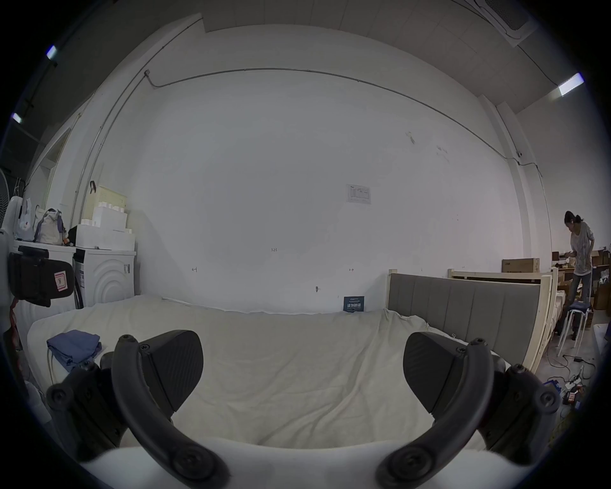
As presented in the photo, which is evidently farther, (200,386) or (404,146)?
(404,146)

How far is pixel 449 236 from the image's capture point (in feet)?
5.19

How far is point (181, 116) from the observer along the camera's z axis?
132.4 cm

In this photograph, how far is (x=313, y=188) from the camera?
1.42m

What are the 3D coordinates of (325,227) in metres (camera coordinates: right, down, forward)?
(0.155, -0.136, 1.408)

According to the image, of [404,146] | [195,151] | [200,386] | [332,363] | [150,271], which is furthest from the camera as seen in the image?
[404,146]

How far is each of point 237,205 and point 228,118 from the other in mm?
943

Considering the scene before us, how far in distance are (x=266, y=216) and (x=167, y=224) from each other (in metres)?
0.89

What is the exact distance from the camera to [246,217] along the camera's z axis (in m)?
1.34

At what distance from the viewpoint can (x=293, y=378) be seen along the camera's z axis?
474 mm

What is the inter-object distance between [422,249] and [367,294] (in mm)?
726

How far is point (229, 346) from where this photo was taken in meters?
0.63

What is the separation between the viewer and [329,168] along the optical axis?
4.778 feet

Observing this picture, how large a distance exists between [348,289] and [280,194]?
927mm

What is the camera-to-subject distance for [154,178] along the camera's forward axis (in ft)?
4.14

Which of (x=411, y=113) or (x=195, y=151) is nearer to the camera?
(x=195, y=151)

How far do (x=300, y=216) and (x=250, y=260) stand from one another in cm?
51.3

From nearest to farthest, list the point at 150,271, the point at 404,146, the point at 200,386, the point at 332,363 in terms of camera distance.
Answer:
the point at 200,386, the point at 332,363, the point at 150,271, the point at 404,146

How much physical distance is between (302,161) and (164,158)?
138.0 cm

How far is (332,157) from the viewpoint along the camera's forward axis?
4.820 feet

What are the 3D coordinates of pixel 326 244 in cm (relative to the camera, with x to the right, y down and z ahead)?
(16.6, 0.1, 139.8)

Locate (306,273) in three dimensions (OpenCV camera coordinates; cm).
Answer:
(1.0, 22.1, 135.9)

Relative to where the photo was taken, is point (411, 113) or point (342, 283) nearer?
point (342, 283)
